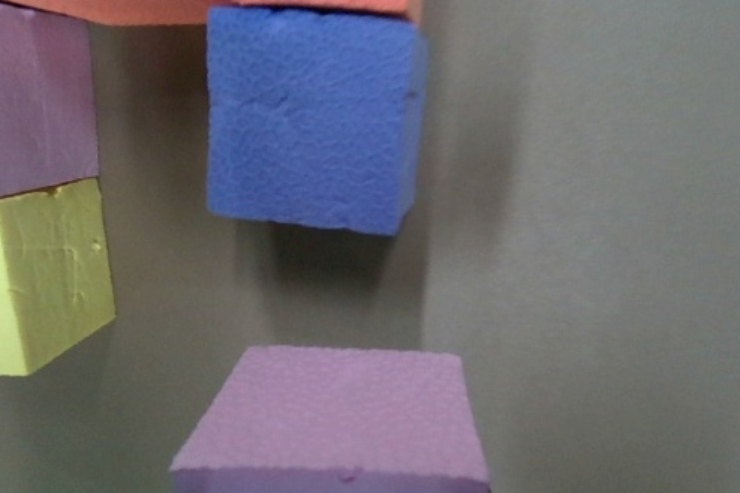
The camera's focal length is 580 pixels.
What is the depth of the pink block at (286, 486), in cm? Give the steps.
Actual size ~ 6.1 cm
Edge pixels: (176, 486), (487, 486)
Apparent size = 487 - 176 = 311 px
Depth = focal length * actual size / apparent size = 580 * 6.1 / 311 = 11.4 cm
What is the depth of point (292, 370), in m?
0.151
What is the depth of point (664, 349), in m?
0.228
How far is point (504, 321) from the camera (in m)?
0.233
